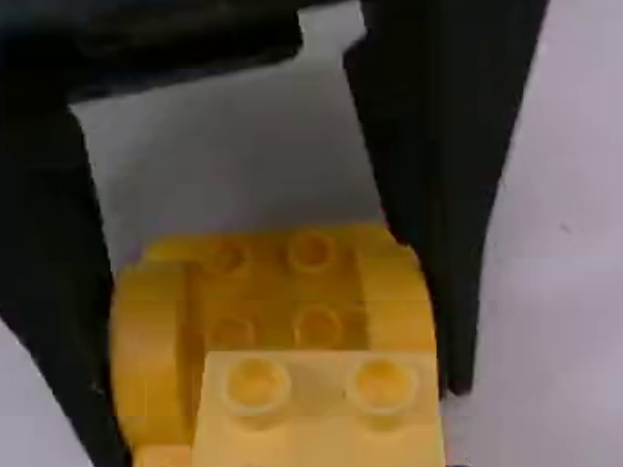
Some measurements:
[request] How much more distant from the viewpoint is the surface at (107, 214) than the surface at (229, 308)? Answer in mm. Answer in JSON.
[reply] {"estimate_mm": 39}
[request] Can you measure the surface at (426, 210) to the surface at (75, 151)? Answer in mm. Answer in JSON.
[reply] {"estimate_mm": 61}
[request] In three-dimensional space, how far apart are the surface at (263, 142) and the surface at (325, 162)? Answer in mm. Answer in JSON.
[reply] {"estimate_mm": 17}
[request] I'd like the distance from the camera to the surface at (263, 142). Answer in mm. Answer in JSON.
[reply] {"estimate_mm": 181}
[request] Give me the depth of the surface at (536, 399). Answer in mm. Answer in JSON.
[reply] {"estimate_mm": 148}
